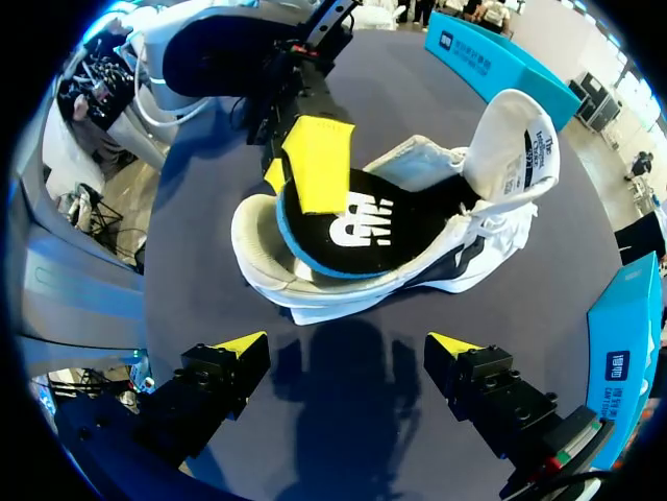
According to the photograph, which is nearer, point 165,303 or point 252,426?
point 252,426

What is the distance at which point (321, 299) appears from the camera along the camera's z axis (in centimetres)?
12.0

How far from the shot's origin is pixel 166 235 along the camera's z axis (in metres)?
0.220

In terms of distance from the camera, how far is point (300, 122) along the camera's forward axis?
0.243 ft

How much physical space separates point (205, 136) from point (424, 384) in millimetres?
463

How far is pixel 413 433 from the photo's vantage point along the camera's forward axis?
159 mm

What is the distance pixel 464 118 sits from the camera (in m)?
0.282

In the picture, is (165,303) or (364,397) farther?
(165,303)

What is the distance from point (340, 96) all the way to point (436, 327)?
358mm

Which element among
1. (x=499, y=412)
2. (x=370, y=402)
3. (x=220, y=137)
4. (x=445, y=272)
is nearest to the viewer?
(x=499, y=412)

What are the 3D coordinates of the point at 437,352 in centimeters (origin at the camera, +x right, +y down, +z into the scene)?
(4.2, 4.6, 9.1)

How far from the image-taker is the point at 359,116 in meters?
0.273

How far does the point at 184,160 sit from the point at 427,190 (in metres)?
0.361

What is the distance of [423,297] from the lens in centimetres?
20.0

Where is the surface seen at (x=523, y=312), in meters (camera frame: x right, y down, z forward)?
(0.208, 0.066, 0.192)

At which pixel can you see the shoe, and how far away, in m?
(473, 245), 0.146 m

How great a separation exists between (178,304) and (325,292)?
0.204 meters

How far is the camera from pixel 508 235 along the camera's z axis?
0.154m

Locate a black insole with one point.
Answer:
(366,224)
